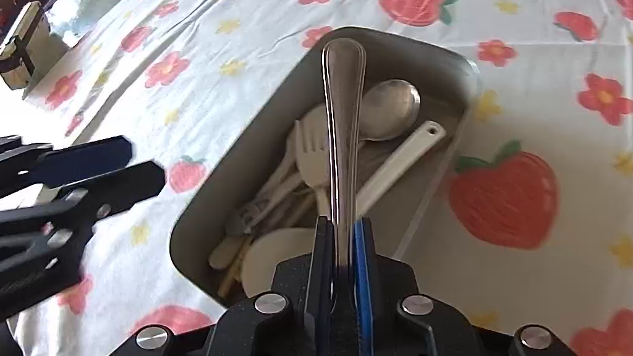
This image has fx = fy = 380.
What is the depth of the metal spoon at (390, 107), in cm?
28.3
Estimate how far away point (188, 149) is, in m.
0.30
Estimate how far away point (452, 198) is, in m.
0.24
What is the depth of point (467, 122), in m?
0.28
